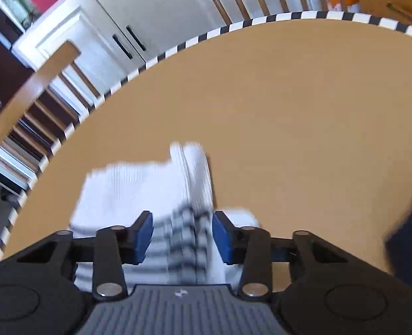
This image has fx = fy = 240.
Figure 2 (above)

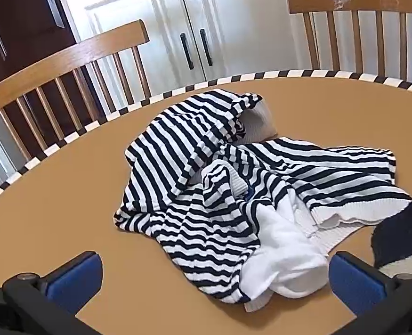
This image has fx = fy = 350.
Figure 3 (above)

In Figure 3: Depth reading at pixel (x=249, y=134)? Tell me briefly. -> In camera coordinates, pixel (x=249, y=134) has a depth of 16.4 inches.
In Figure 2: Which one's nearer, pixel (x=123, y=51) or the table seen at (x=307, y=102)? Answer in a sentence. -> Out of pixel (x=123, y=51) and the table seen at (x=307, y=102), closest to the camera is the table seen at (x=307, y=102).
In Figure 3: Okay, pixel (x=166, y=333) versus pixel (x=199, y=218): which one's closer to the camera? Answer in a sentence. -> In the depth comparison of pixel (x=166, y=333) and pixel (x=199, y=218), the closer one is pixel (x=166, y=333).
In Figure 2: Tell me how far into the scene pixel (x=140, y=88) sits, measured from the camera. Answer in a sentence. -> The estimated depth of pixel (x=140, y=88) from the camera is 14.9 inches.
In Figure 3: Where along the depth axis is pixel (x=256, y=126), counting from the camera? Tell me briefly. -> The picture puts pixel (x=256, y=126) at a depth of 16.4 inches.
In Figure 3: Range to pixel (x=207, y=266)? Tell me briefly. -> The z-distance from the camera to pixel (x=207, y=266) is 11.6 inches.
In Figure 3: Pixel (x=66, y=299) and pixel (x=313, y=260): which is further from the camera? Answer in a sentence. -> Of the pair pixel (x=66, y=299) and pixel (x=313, y=260), the one farther out is pixel (x=313, y=260).
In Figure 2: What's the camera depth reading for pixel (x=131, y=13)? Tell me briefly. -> From the lens, pixel (x=131, y=13) is about 33.1 inches away.
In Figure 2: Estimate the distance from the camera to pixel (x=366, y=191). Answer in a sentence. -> The estimated depth of pixel (x=366, y=191) from the camera is 6.1 inches.
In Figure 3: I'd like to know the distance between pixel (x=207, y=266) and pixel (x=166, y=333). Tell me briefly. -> The estimated distance from pixel (x=166, y=333) to pixel (x=207, y=266) is 2.7 inches.
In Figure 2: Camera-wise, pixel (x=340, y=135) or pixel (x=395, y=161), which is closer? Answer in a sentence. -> Looking at pixel (x=340, y=135) and pixel (x=395, y=161), the camera sits closer to pixel (x=395, y=161).
